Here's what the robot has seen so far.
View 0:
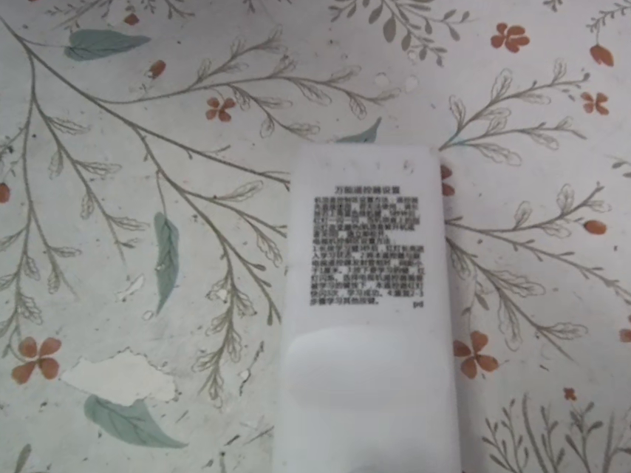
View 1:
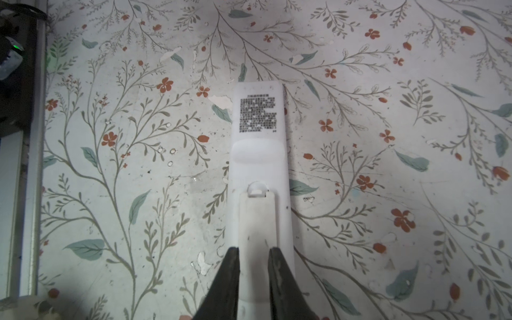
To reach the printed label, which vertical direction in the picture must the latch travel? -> up
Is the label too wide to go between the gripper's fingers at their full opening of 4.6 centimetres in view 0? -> no
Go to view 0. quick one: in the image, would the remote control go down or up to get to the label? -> up
